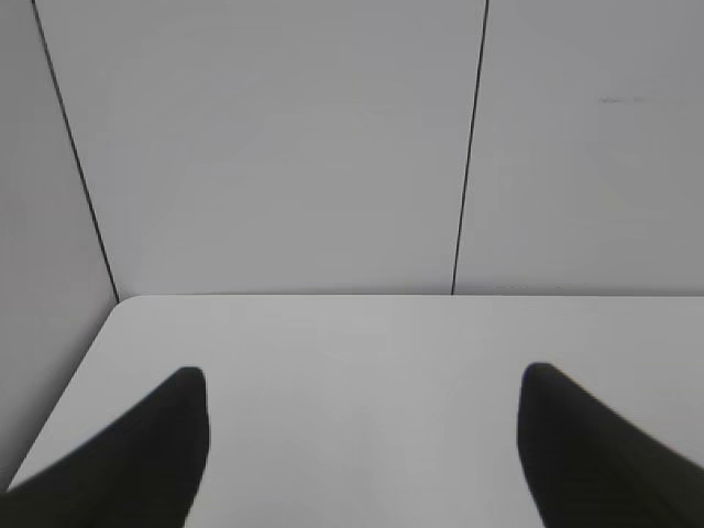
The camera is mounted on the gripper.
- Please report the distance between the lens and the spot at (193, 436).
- Around 10.8 centimetres.
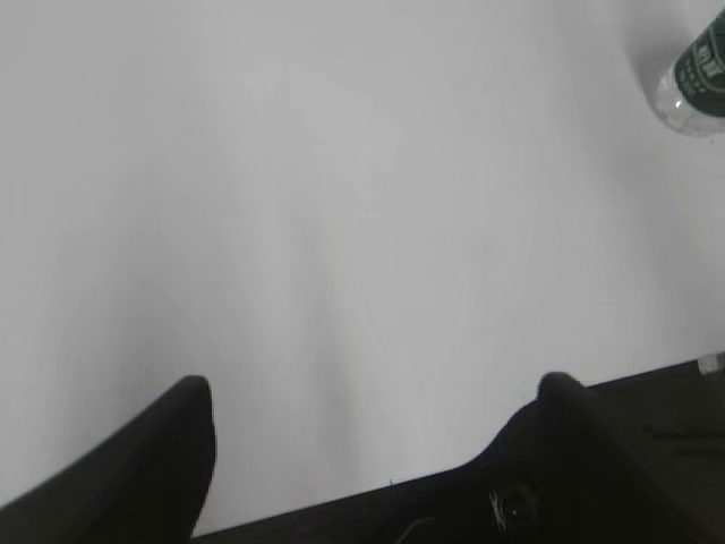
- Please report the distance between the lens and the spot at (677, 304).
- Around 33.9 centimetres.
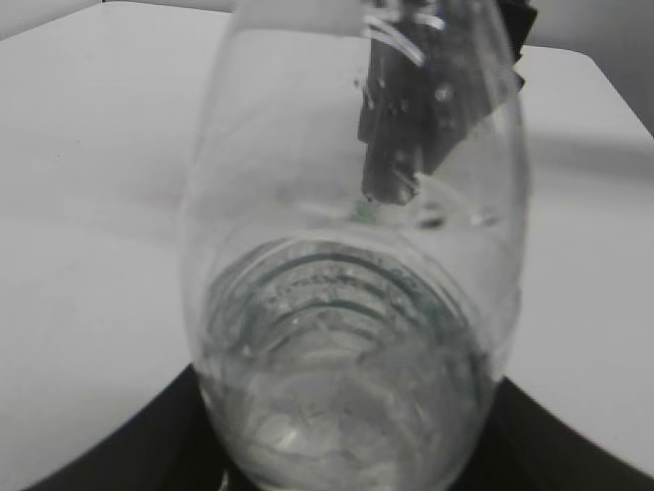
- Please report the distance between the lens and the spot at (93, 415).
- Around 17.4 centimetres.
